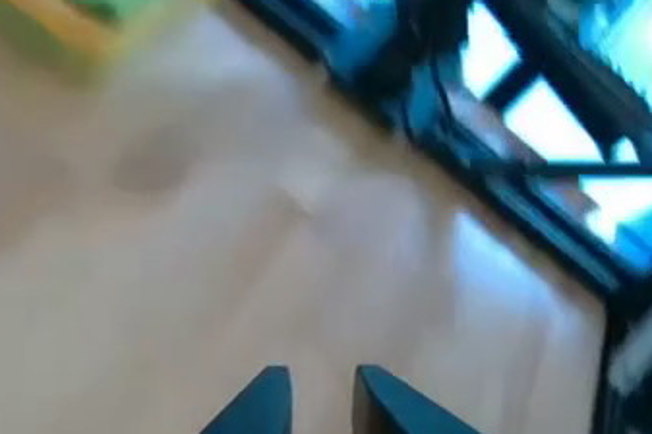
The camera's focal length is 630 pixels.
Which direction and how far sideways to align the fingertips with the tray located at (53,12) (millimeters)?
163 millimeters to the left.
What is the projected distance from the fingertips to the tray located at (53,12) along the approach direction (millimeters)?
Around 404 millimeters.
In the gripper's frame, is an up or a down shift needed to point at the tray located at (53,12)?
Up.
